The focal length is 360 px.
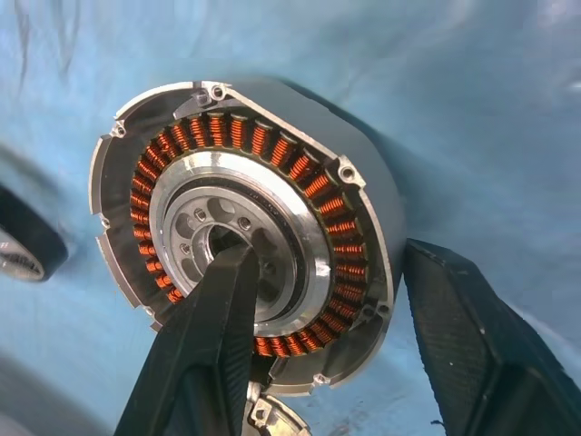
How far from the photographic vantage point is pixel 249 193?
0.313 ft

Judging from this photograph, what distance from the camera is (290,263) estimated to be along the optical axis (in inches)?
3.91

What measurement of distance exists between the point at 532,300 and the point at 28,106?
196 mm

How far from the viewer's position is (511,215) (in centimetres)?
9.6

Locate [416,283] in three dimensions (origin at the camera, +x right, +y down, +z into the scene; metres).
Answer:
(0.035, 0.018, 0.101)

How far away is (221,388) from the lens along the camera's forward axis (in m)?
0.06

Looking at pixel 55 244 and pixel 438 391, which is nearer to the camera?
pixel 438 391

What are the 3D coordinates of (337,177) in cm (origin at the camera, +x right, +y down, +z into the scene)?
(1.1, -1.1, 8.7)

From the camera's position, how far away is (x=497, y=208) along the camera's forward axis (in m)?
0.10

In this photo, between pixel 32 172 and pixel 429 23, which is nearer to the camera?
pixel 429 23

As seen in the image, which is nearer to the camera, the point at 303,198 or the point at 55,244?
the point at 303,198

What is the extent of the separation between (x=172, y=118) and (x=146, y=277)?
0.06 m

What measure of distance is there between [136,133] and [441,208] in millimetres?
92

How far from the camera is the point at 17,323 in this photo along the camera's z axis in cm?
27.8

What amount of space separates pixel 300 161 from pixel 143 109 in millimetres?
47

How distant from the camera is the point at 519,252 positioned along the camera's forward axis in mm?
101

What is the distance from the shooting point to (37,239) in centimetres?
17.2

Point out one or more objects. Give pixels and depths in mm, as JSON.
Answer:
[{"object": "round silver-grey metal motor housing", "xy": [273, 228], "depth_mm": 96}]
